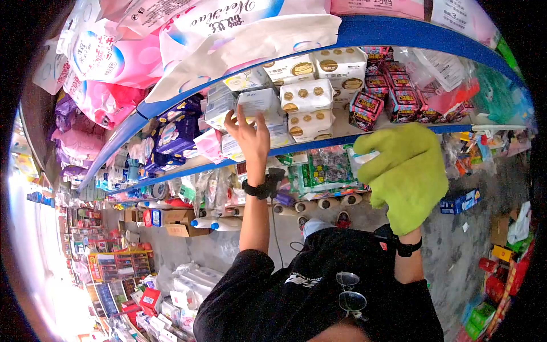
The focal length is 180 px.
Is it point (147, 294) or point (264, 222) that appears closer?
point (264, 222)

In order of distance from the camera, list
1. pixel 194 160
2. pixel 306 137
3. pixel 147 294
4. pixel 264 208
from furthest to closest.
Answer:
pixel 147 294
pixel 194 160
pixel 306 137
pixel 264 208

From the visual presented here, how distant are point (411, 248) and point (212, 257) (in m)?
1.84

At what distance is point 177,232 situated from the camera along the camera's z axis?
1520 mm

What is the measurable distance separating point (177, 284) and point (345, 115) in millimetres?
1810

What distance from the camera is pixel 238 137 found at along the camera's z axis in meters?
0.37

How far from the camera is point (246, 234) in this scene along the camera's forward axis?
0.40m

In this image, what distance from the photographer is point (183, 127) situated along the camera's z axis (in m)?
0.49

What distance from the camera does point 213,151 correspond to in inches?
20.30

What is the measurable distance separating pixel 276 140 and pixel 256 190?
0.519 feet

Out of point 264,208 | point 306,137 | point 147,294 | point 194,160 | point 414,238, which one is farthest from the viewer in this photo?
point 147,294

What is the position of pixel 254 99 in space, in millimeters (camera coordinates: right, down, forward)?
(-54, -189, 386)

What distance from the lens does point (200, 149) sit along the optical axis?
50.3 centimetres

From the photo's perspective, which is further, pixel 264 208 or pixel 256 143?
pixel 264 208

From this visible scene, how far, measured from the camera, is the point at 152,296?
3.264 feet

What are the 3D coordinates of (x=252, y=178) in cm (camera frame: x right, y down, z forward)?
(-5.2, 0.0, 37.6)

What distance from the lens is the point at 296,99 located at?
347 mm

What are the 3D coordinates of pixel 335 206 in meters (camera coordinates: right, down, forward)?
(0.460, 0.223, 1.293)

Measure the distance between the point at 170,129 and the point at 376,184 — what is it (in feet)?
2.04

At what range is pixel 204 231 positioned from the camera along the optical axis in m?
1.54

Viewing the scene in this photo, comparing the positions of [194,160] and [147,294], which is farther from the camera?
[147,294]

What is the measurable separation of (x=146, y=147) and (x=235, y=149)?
1.463ft

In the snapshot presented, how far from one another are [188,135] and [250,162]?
291 mm
